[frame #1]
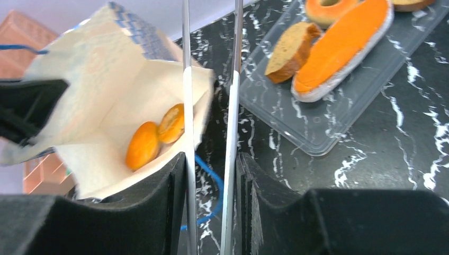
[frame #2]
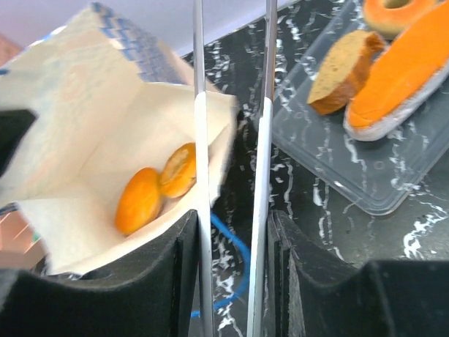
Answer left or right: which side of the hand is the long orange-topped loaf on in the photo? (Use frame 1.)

right

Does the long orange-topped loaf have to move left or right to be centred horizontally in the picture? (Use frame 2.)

left

